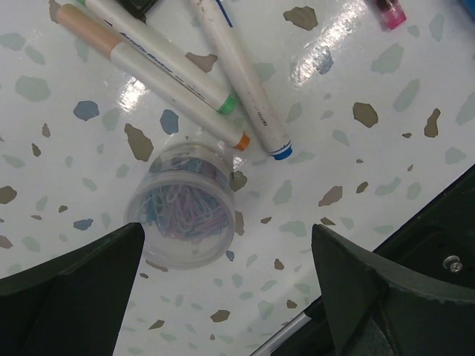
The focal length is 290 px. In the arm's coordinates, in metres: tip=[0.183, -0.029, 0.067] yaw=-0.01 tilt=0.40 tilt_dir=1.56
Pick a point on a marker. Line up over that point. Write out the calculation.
Marker: at (109, 44)
Going straight down, the gripper lands at: (227, 215)
Gap right in the picture ≈ -0.065 m
Gap up in the picture ≈ 0.085 m
Picture right, in the arm's axes = (cos(yaw), sin(yaw)) = (cos(-0.01), sin(-0.01)) = (1.000, -0.010)
Picture up, in the arm's axes = (-sin(yaw), cos(yaw)) = (0.010, 1.000)
Move = gap right × picture right + gap up × picture up = -0.065 × (1.000, -0.010) + 0.085 × (0.010, 1.000) = (-0.064, 0.086) m
New position = tip + move = (0.183, -0.029) + (-0.064, 0.086) = (0.119, 0.057) m
Distance to move = √((-0.064)² + 0.086²) = 0.107 m
Lined up before moving (within 0.02 m)? 0.107 ≥ 0.02, so no
